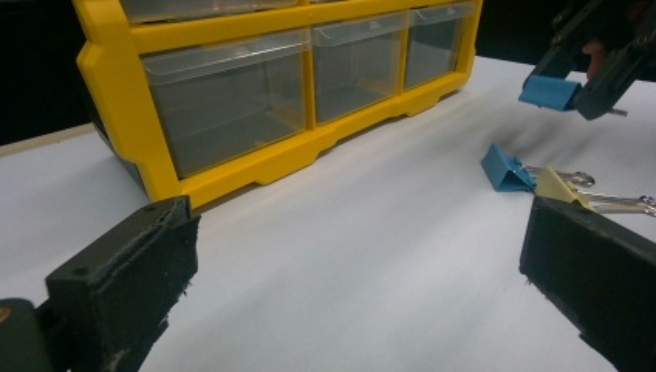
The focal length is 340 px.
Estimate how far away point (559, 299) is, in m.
0.068
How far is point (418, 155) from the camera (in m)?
0.300
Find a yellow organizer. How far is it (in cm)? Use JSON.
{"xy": [231, 93], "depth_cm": 22.7}
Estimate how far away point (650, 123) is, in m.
0.342
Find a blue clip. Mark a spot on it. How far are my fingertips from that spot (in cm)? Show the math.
Where the fingertips would meet: at (356, 208), depth ≈ 11.4 cm
Blue clip: at (509, 175), depth ≈ 25.2 cm
Ahead = object depth - fingertip depth = 25.2 - 11.4 = 13.8 cm
Right of the fingertips ≈ 12.7 cm
Down from the fingertips ≈ -1.5 cm
Straight-line distance = √(ahead² + right² + down²) = √(13.8² + 12.7² + (-1.5)²) = 18.8 cm
